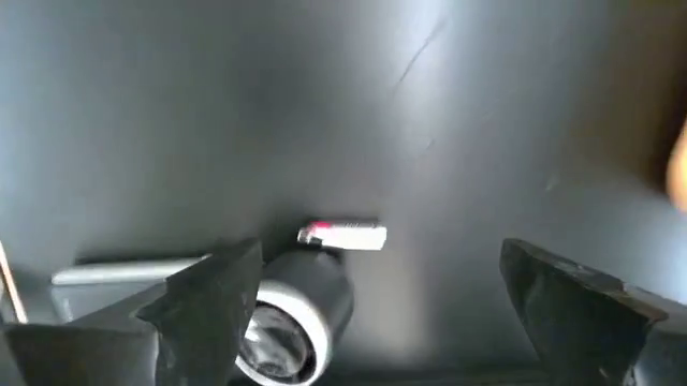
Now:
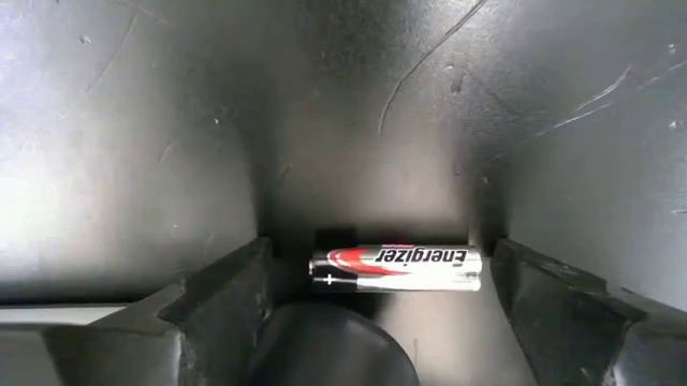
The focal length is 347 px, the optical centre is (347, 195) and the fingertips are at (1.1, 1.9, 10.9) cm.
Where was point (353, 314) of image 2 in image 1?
[324, 255]
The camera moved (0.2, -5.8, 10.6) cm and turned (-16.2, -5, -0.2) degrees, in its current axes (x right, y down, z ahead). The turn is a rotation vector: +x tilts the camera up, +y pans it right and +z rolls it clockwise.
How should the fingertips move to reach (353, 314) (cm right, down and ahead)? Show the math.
Same point in image 1: (324, 255)
Lens distortion: small
With the camera's turn undone = (324, 255) rotated by (16.2, 5, 0.2) degrees = (355, 156)
Parallax in y = 156 - 314 = -158 px
Pixels from centre = 156 - 195 = -39 px
Depth = (focal length * move down - pixels from centre * move ahead) / parallax = (347 * (-5.8) - (-39) * 10.6) / (-158) = (-2012.6 - (-413.4)) / (-158) = -1599.2 / (-158) = 10.1 cm
Right of the camera = (x - centre x) * depth / focal length = (353 - 347) * 10.1 / 347 = 0.2 cm
Down from the camera = (y - centre y) * depth / focal length = (314 - 195) * 10.1 / 347 = 3.5 cm
Offset = (right, down, depth) - fingertips = (0.2, 3.5, 10.1) - (1.1, 1.9, 10.9) = (-0.9, 1.6, -0.8) cm
Would the fingertips close on that exact spot? maybe
